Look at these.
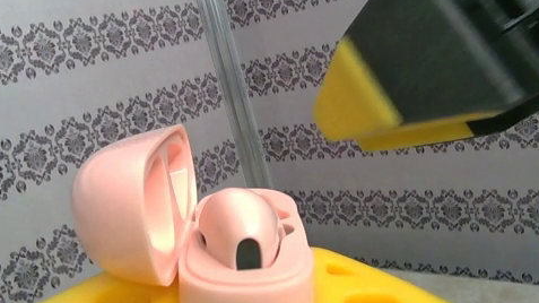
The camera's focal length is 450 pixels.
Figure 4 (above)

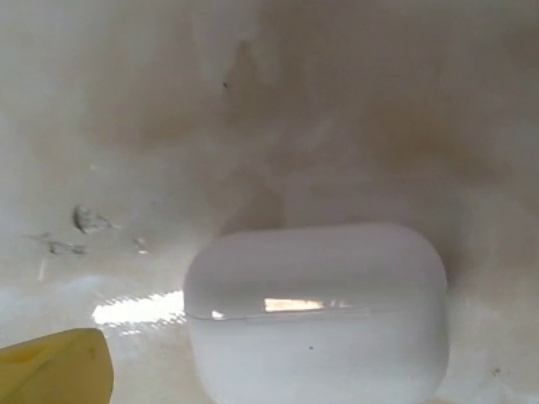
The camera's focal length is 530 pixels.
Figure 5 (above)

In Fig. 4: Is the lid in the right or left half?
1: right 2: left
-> 2: left
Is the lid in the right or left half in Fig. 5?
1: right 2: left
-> 1: right
